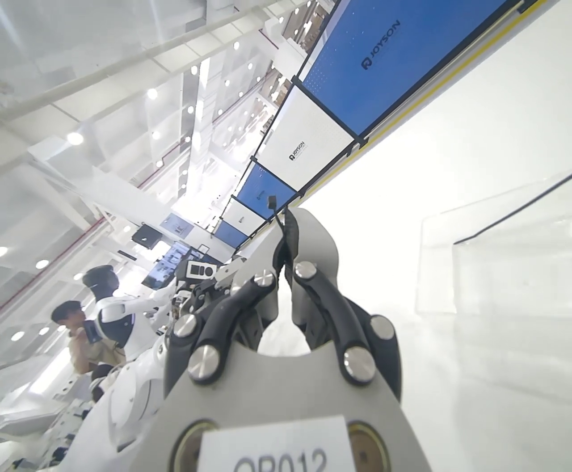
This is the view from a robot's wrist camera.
Q1. When you look at this picture and think about how far things are from the camera, which would you say is nearer, pixel 155,151 or pixel 125,77?
A1. pixel 125,77

Q2. Compare the depth of pixel 292,118 and pixel 406,221; which is closer to the camera?
A2. pixel 406,221

Q3. Is the camera more than 2.3 m away from pixel 63,218? Answer yes or no.
A3. yes

Q4. If I'm looking through this camera, how far away is pixel 110,188?
A4. 4.55 m

Q5. How far back from the lens is pixel 169,68?
A5. 4.99 m

